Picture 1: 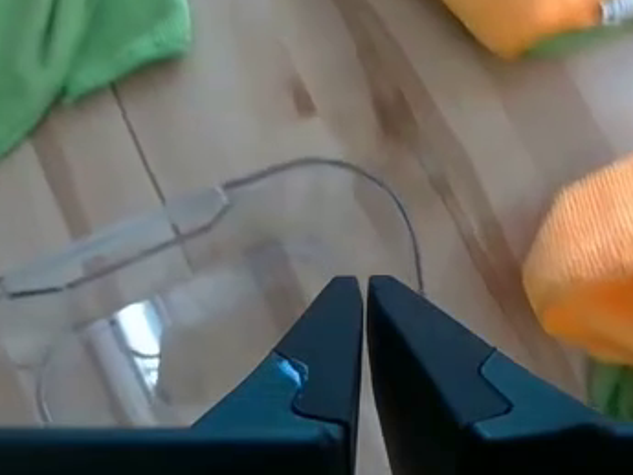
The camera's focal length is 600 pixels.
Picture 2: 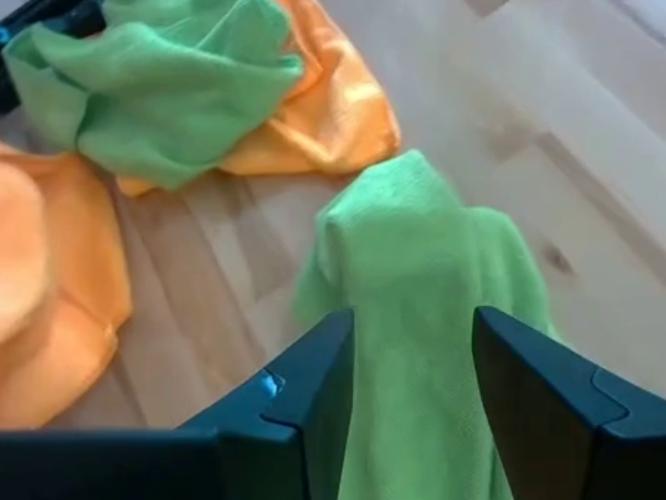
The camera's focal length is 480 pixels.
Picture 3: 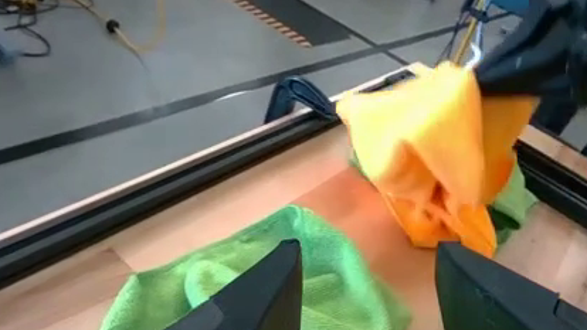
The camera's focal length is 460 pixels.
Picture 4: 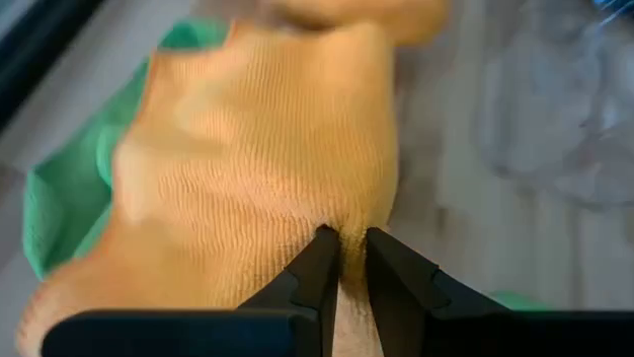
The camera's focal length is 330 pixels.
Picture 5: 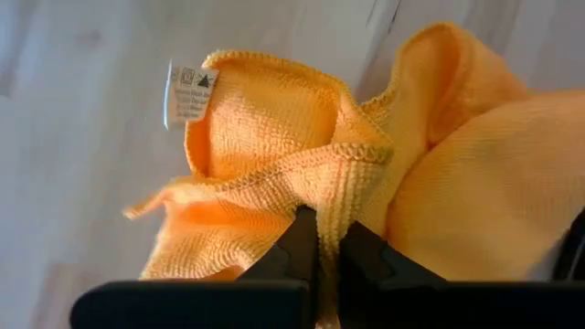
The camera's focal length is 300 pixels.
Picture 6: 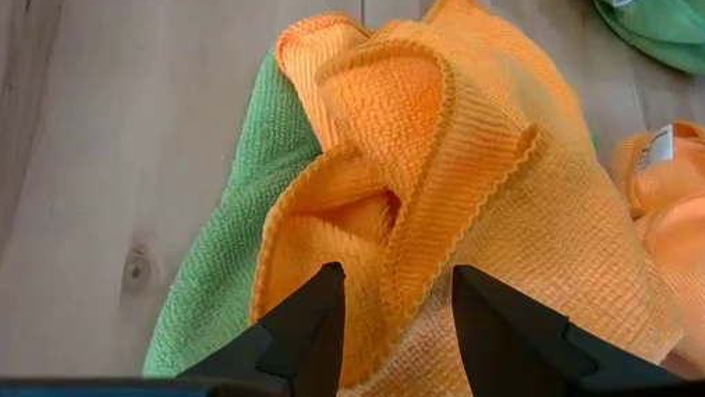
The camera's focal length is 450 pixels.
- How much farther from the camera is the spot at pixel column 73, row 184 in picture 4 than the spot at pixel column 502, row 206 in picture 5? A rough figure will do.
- 5 centimeters
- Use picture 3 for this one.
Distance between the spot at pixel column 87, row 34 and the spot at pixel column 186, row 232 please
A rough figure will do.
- 225 centimeters
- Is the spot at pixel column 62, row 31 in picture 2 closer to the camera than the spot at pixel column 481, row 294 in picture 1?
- No
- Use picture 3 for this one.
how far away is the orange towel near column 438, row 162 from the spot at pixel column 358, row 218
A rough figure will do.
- 12 centimeters
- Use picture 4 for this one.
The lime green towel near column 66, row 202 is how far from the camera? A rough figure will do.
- 17 centimeters
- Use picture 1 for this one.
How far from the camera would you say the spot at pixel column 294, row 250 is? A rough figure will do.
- 29 centimeters
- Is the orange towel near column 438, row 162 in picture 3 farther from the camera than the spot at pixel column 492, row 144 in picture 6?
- Yes
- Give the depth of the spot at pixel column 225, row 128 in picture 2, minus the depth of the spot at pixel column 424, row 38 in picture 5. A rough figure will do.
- 18 centimeters
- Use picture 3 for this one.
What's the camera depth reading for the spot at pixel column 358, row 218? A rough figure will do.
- 41 centimeters
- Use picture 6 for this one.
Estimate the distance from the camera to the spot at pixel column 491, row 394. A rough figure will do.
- 8 centimeters
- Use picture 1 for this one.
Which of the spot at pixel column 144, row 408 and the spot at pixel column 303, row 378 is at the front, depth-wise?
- The spot at pixel column 303, row 378
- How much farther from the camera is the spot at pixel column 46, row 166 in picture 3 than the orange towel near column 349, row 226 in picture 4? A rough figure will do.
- 147 centimeters
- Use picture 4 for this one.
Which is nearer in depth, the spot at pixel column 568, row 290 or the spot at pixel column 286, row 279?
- The spot at pixel column 286, row 279
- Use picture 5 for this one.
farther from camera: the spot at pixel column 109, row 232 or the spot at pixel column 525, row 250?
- The spot at pixel column 109, row 232
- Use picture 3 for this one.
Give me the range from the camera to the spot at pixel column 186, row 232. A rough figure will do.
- 35 centimeters
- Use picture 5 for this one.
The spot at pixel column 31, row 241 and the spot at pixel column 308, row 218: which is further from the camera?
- The spot at pixel column 31, row 241
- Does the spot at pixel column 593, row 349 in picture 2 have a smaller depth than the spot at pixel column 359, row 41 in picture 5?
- No
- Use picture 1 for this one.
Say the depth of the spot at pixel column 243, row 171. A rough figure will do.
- 29 centimeters
